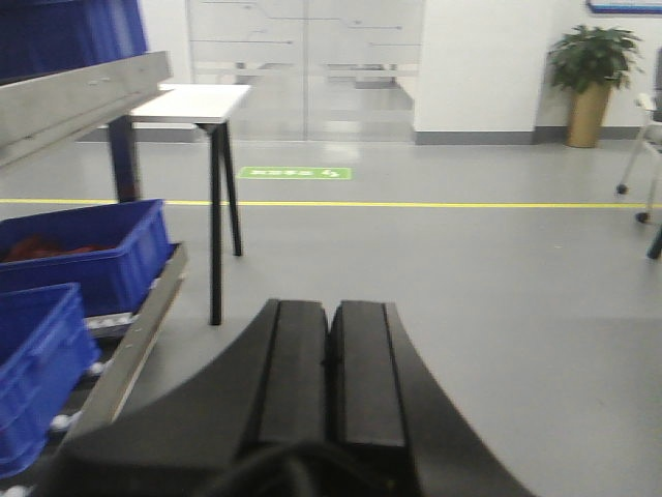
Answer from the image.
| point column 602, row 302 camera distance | 194.6 cm. |
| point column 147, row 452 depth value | 6.2 cm. |
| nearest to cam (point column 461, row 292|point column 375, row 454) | Point column 375, row 454. |
